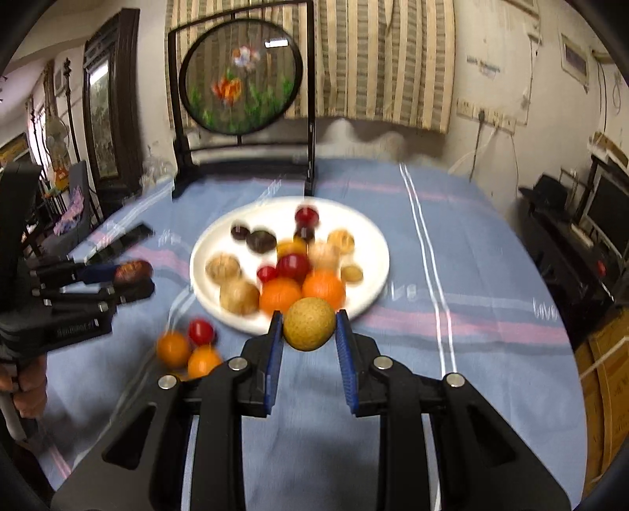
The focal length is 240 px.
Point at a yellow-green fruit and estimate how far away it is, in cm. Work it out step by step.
Position in the image: (309, 320)
Opposite edges: (309, 297), (309, 350)
Apparent size = 350 - 297 = 53 px
True size ≈ 2.5 cm
Depth = focal length · true size / apparent size = 240 · 2.5 / 53 = 11.3 cm
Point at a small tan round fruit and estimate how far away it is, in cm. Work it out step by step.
Position in the image: (221, 268)
Opposite edges: (207, 275), (238, 260)
Apparent size = √((238 - 207)² + (275 - 260)²) = 34 px
True size ≈ 4.1 cm
Depth = focal length · true size / apparent size = 240 · 4.1 / 34 = 28.9 cm
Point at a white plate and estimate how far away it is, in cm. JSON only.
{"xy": [274, 215], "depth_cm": 39.2}
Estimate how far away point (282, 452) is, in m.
0.146
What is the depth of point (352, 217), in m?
0.362
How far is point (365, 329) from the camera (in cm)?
23.9
